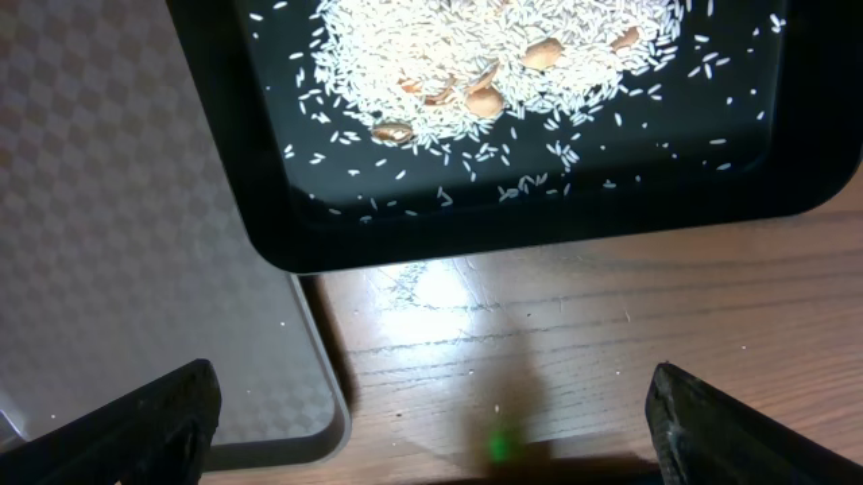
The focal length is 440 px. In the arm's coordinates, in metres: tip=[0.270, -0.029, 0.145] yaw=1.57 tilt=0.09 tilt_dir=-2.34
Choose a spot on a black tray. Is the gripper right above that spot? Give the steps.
Black tray: at (789, 152)
Spot straight below the gripper: (448, 203)
Error right in the picture ≈ 0.162 m
Error up in the picture ≈ 0.033 m
Picture right, in the arm's axes = (cos(yaw), sin(yaw)) = (cos(1.57), sin(1.57)) = (0.001, 1.000)
Picture up, in the arm's axes = (-sin(yaw), cos(yaw)) = (-1.000, 0.001)
Move = error right × picture right + error up × picture up = 0.162 × (0.001, 1.000) + 0.033 × (-1.000, 0.001) = (-0.033, 0.162) m
Goal = tip + move = (0.270, -0.029) + (-0.033, 0.162) = (0.237, 0.133) m
Length of the move = √((-0.033)² + 0.162²) = 0.165 m
Lined up (within 0.02 m)? 0.165 ≥ 0.02, so no
